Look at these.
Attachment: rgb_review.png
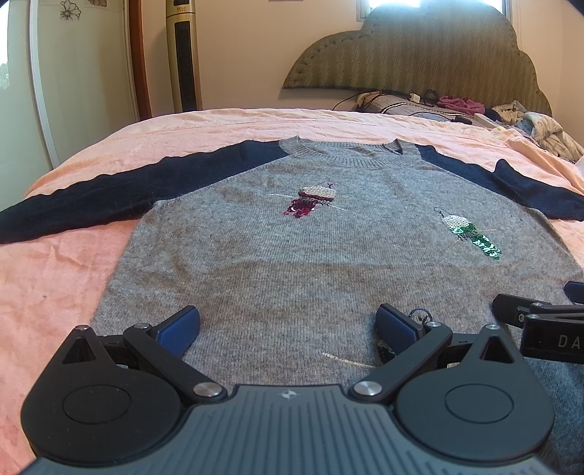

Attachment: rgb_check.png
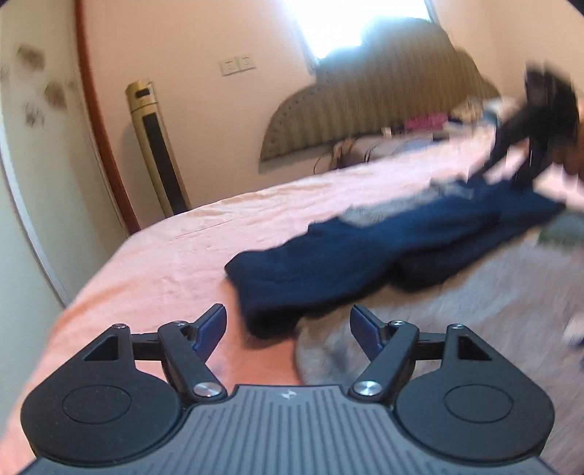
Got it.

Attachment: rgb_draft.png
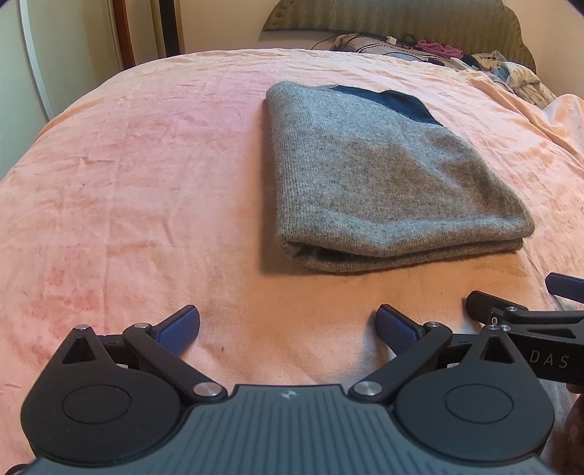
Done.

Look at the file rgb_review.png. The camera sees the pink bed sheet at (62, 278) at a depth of 6 in.
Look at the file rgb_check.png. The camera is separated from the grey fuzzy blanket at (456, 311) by 7 in.
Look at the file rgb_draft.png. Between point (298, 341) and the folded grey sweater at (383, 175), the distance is 5 in.
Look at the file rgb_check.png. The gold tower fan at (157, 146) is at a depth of 39 in.
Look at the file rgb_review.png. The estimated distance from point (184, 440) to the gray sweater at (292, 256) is 6 in.
